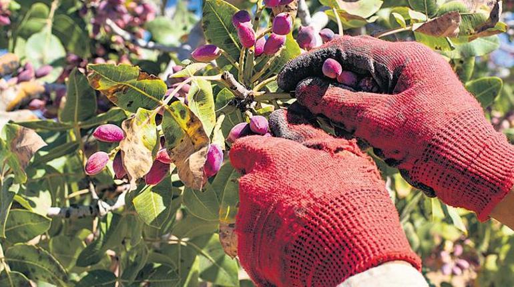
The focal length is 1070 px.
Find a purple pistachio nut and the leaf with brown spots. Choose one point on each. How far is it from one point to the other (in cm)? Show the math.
Purple pistachio nut: at (213, 160), depth ≈ 72.7 cm
Leaf with brown spots: at (185, 143), depth ≈ 70.7 cm
Difference in the image plane ≈ 2.1 cm
Depth difference = 72.7 - 70.7 = 2.0 cm
Total distance = √(difference in the image plane² + depth difference²) = √(2.1² + 2.0²) = 2.9 cm
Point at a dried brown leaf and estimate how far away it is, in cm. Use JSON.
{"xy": [442, 25], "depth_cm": 84.9}
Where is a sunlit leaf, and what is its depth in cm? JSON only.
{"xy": [127, 86], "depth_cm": 77.4}
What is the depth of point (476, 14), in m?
0.870
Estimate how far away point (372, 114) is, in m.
0.747
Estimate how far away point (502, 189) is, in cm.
73.3
